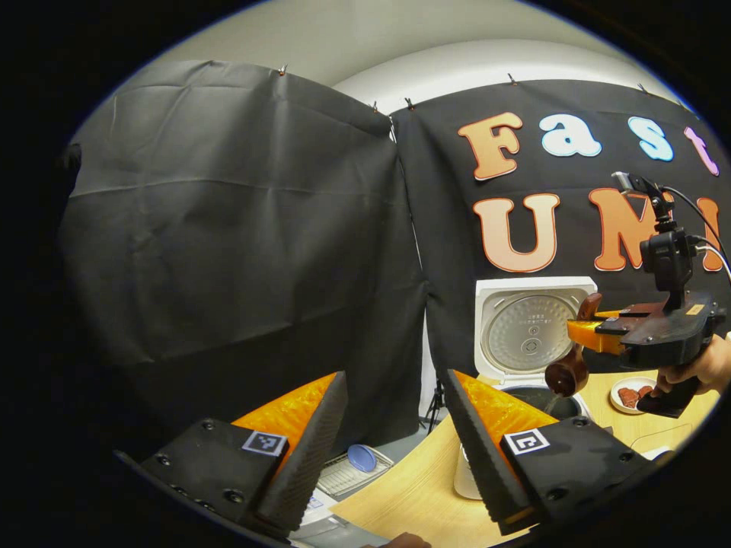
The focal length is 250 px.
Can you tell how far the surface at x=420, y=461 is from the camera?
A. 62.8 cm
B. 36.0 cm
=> B.
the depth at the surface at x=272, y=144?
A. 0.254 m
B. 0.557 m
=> B.
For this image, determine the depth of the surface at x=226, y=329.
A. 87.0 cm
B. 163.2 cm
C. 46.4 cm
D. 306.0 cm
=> C.
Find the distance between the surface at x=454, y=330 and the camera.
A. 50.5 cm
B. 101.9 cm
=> B.
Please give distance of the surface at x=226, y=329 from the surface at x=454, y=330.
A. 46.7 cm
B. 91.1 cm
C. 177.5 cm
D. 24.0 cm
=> B.
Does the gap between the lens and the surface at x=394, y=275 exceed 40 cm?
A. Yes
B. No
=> A.
